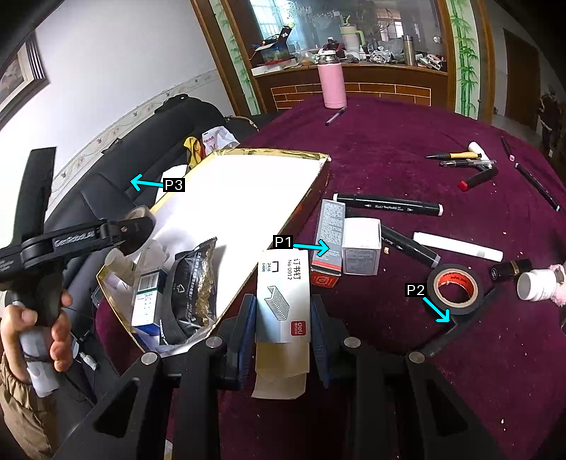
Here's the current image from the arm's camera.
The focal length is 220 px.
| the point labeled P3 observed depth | 89.9cm. |
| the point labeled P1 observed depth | 19.7cm. |
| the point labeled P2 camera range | 14.5cm. |
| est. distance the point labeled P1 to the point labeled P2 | 13.8cm. |
